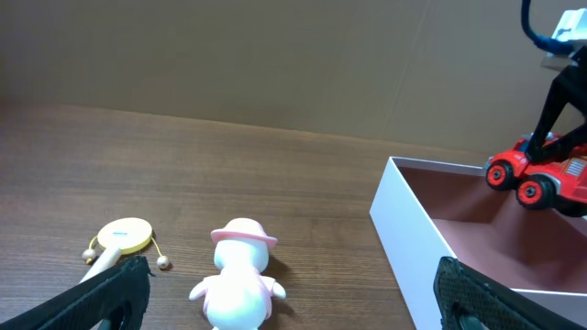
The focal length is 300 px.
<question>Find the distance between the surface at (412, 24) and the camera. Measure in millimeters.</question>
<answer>531</answer>
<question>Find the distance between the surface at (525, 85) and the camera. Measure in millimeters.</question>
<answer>602</answer>
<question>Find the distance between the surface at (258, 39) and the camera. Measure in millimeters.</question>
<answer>533</answer>
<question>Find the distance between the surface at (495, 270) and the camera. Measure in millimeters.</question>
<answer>356</answer>
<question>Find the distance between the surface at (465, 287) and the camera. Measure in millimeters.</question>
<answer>79</answer>
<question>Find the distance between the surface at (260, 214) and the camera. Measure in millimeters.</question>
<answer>379</answer>
